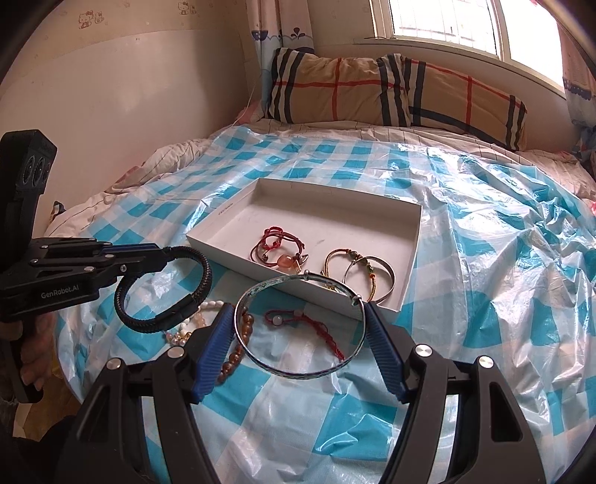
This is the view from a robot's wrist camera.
Which is at less depth: point (419, 225) or point (293, 344)? Format: JSON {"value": "point (293, 344)"}
Which one is more in the foreground, point (176, 362) or point (317, 384)? Format: JSON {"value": "point (176, 362)"}
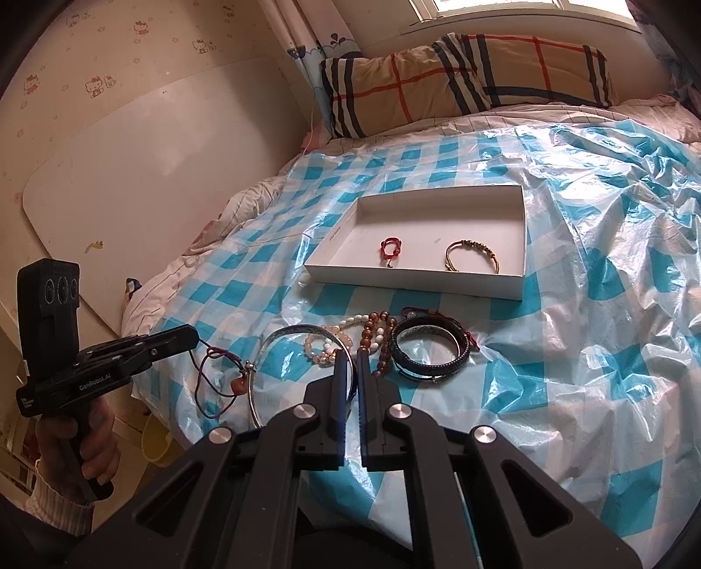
Which is at less depth: point (419, 345) or point (268, 158)? Format: JSON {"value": "point (419, 345)"}
Which one is more in the foreground, point (236, 230) or point (500, 293)? Format: JSON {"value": "point (500, 293)"}
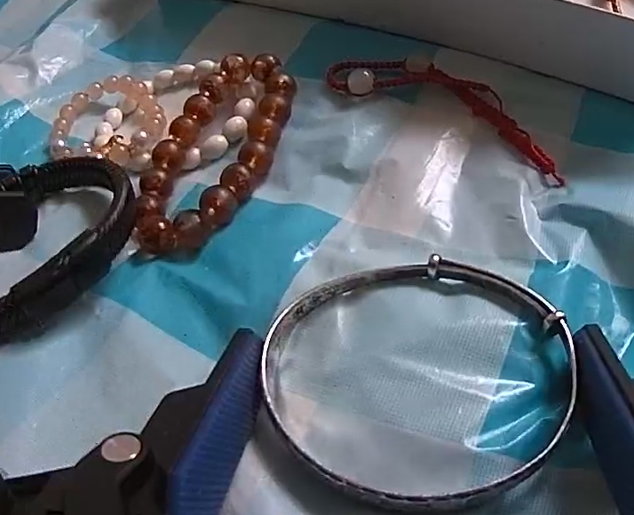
Which is at less depth: point (265, 244) or point (471, 466)? Format: JSON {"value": "point (471, 466)"}
Which one is more in the foreground, point (146, 377) or point (340, 6)? Format: JSON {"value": "point (146, 377)"}
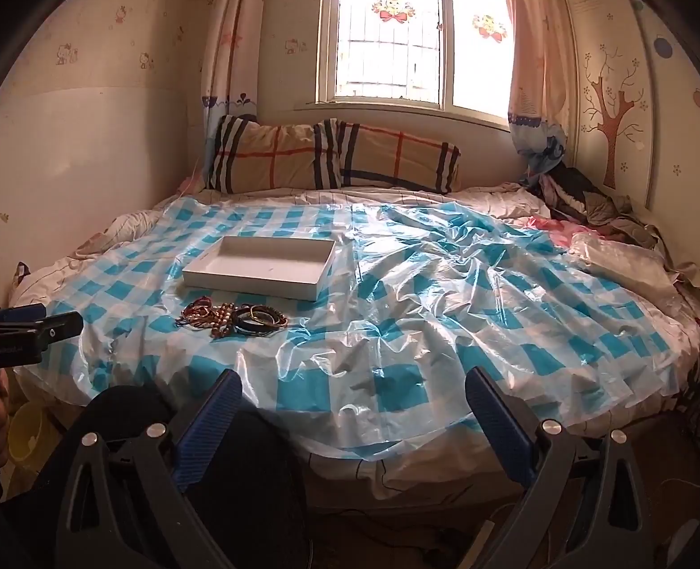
Which is at less depth: point (185, 310) or point (337, 81)? Format: JSON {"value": "point (185, 310)"}
Which one is more in the foreground, point (192, 314) or point (300, 130)? Format: JSON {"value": "point (192, 314)"}
